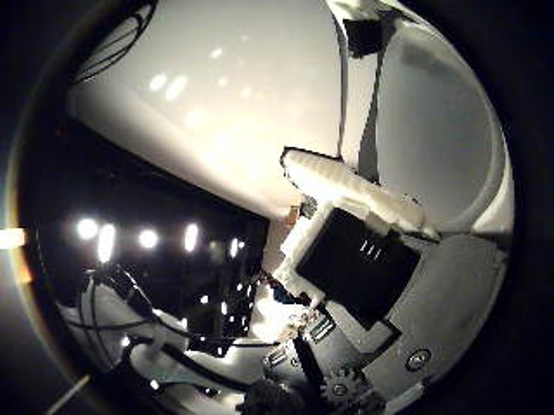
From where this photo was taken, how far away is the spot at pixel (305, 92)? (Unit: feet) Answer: 1.8
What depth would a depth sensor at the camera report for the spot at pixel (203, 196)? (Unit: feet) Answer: 10.5
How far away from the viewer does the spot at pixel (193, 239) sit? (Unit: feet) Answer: 8.9
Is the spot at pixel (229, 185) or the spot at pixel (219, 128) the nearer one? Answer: spot at pixel (219, 128)
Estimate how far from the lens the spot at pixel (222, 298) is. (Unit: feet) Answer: 12.9
